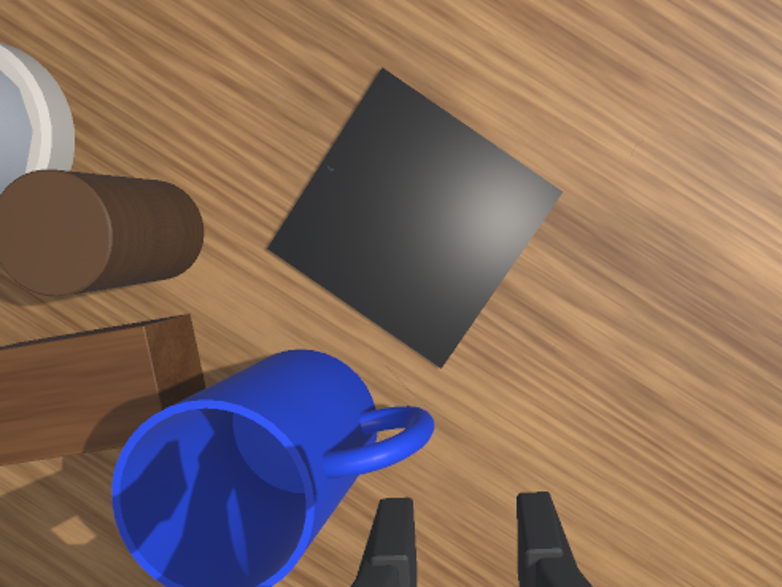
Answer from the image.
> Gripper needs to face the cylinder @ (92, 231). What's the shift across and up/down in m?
left 0.137 m / up 0.023 m
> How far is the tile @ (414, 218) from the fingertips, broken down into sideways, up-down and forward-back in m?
left 0.020 m / up 0.012 m / forward 0.215 m
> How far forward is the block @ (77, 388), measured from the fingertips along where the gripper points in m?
0.177 m
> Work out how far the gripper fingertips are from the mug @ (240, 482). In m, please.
0.233 m
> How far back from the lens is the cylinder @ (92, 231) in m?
0.279 m
